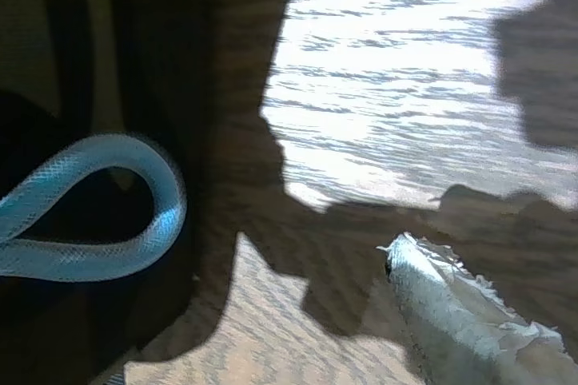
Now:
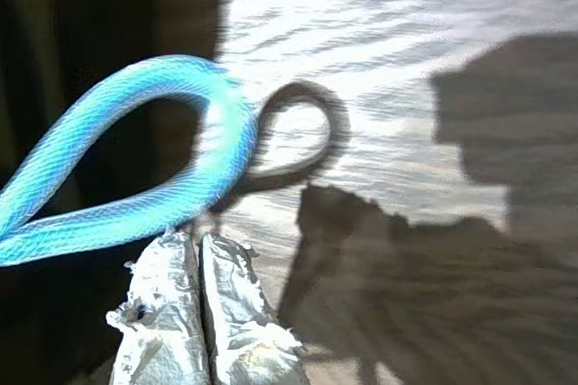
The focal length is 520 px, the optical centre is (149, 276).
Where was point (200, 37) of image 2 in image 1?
out of view
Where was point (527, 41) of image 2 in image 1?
out of view
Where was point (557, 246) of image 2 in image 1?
out of view
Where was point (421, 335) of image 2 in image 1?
[524, 311]
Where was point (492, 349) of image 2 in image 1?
out of view
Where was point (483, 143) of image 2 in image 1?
out of view
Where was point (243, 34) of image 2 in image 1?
out of view
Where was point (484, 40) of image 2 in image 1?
out of view
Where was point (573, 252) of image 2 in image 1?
out of view
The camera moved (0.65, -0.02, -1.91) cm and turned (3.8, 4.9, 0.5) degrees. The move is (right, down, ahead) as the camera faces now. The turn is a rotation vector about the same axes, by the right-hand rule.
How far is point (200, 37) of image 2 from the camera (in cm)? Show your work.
Match in image 1: out of view, so can't triangulate
Depth ≈ 21.6 cm
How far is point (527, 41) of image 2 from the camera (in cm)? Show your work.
Match in image 1: out of view, so can't triangulate
Depth ≈ 17.2 cm
